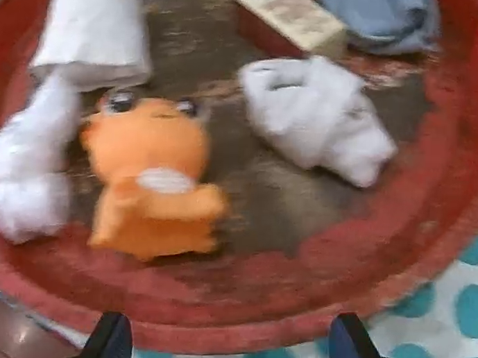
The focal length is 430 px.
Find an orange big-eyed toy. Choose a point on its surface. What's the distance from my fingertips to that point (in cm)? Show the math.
Where the fingertips would meet: pixel (228, 316), depth ~ 13.1 cm
Orange big-eyed toy: pixel (149, 147), depth ~ 16.4 cm
Forward = object depth - fingertip depth = 16.4 - 13.1 = 3.3 cm
Right of the fingertips ~ -3.1 cm
Down from the fingertips ~ -5.7 cm
Distance = sqrt(forward**2 + right**2 + down**2) = sqrt(3.3**2 + (-3.1)**2 + (-5.7)**2) = 7.3 cm
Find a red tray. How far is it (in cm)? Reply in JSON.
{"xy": [311, 247], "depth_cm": 18.2}
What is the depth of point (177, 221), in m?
0.15
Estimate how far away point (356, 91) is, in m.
0.17
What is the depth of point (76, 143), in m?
0.22
